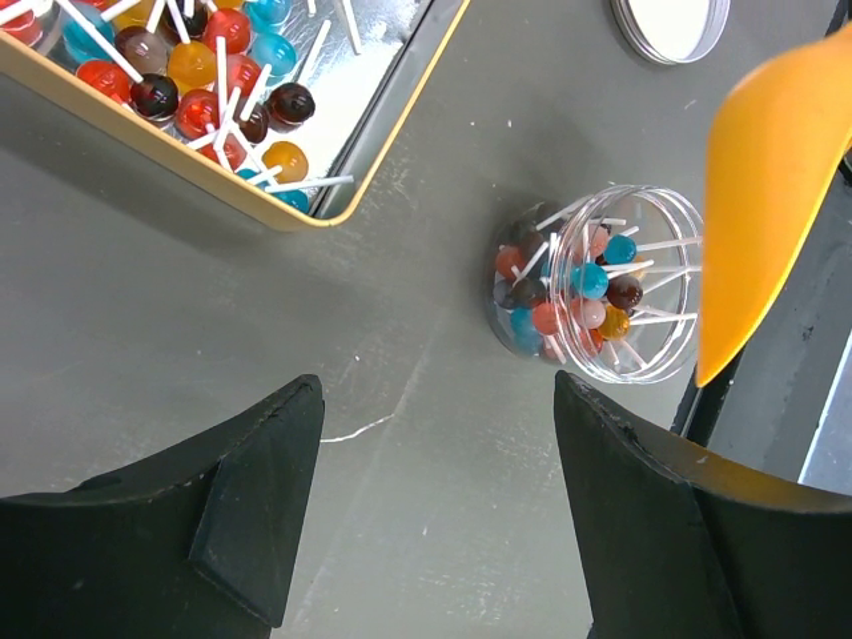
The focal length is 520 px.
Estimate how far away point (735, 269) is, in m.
0.16
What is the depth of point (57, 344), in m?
0.17
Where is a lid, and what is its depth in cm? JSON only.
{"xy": [670, 32], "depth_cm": 28.3}
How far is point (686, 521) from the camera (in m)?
0.07
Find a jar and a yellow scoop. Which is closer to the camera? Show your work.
Jar: pixel (593, 280), depth ~ 21.4 cm
Yellow scoop: pixel (782, 129), depth ~ 14.9 cm
Compare the depths: 14.9 < 21.4
Answer: yellow scoop
